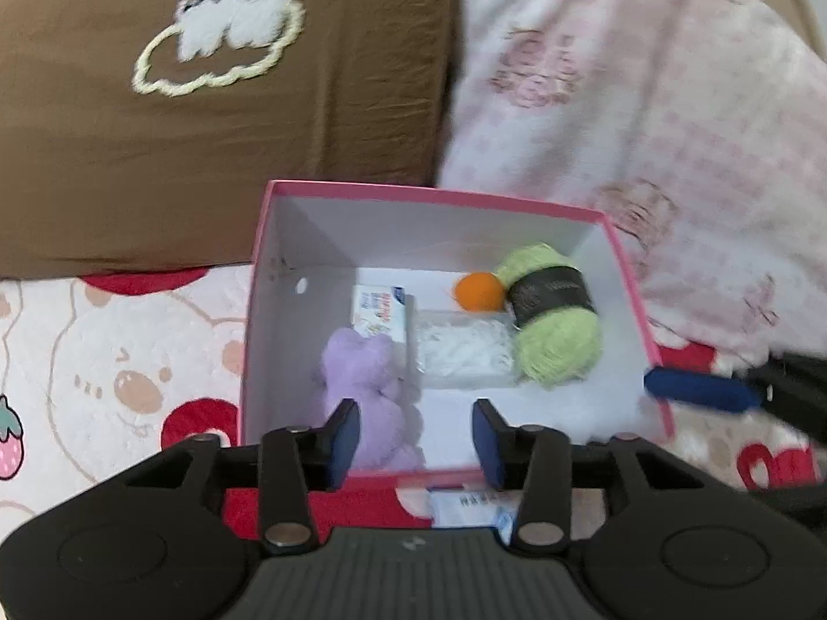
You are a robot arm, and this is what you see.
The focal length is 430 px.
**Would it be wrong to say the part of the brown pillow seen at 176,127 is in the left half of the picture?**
no

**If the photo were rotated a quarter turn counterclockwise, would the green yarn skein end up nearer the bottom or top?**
top

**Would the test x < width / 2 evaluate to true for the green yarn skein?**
no

